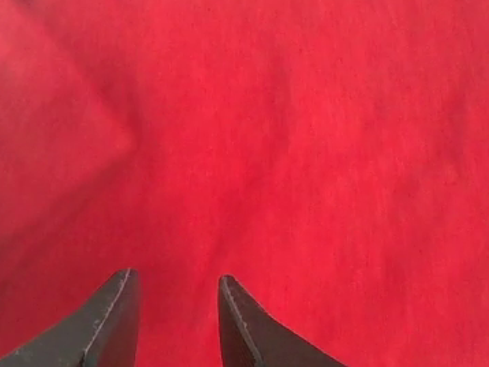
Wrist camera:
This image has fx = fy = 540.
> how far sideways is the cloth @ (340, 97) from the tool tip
Something like 5.4 centimeters to the right.
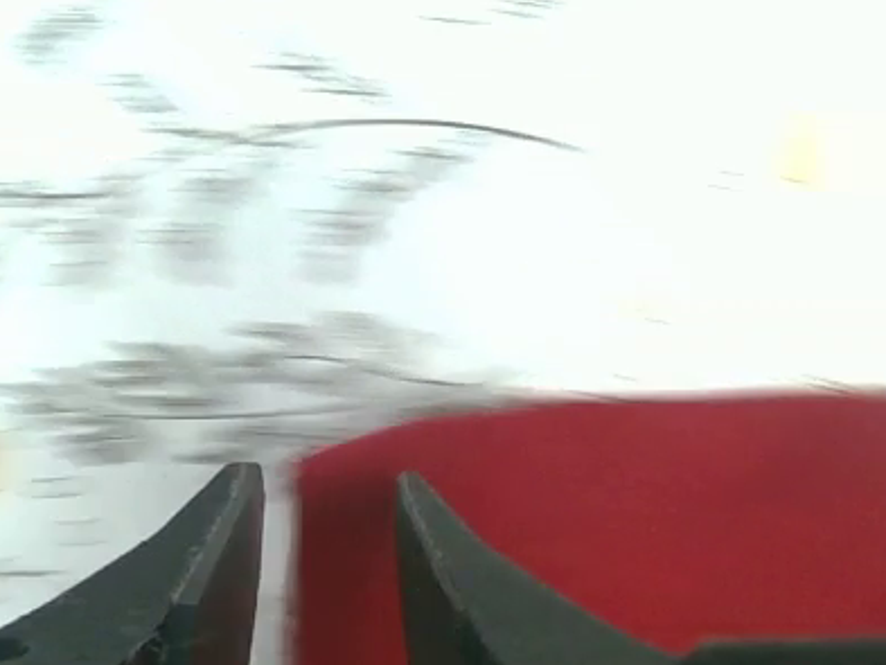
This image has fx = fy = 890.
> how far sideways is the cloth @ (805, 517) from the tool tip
Something like 9.0 centimeters to the right.
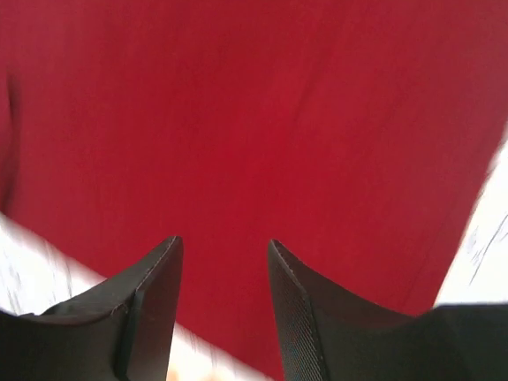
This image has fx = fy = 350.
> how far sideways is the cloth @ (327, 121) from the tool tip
Something like 7.2 centimeters to the right.
